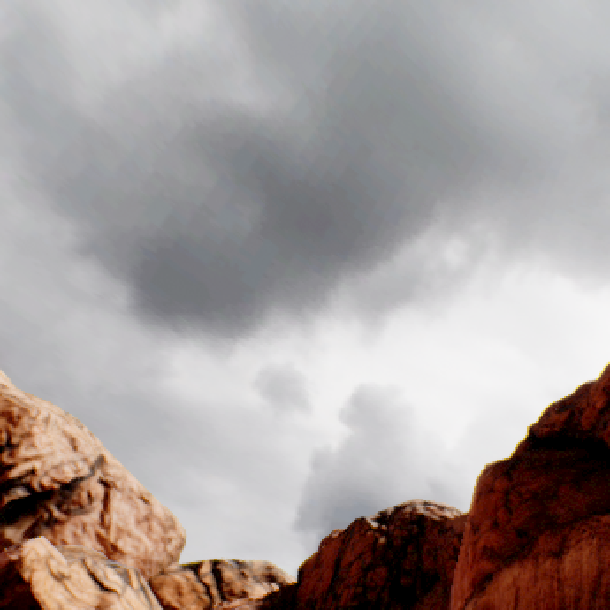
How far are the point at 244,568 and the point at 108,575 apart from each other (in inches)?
2199

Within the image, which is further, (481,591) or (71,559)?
(71,559)

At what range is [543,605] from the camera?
1373cm

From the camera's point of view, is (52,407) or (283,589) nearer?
(283,589)

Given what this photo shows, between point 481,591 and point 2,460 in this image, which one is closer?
point 481,591

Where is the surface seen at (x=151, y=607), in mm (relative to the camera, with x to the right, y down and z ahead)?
(-5516, 11002, 19941)

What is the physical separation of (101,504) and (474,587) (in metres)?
52.7

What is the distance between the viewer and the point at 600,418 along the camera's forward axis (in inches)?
666

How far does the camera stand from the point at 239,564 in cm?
6980

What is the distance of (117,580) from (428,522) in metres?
22.9

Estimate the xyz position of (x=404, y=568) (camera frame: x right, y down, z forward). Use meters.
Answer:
(6.05, 16.05, 32.70)

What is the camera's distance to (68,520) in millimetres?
56933

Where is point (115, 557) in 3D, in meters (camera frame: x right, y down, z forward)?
(-19.65, 26.70, 58.41)

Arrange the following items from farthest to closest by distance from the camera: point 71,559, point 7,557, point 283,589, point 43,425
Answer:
point 43,425, point 283,589, point 71,559, point 7,557

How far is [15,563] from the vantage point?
49.9 feet

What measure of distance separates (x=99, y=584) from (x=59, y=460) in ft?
142

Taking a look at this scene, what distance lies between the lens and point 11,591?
14.9 metres

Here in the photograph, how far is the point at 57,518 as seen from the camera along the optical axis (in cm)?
5639

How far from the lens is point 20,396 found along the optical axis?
58123 mm

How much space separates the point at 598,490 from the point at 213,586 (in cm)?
5472

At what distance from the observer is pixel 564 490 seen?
16067mm

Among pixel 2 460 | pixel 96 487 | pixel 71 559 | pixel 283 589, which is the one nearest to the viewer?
pixel 71 559

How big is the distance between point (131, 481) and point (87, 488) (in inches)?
224
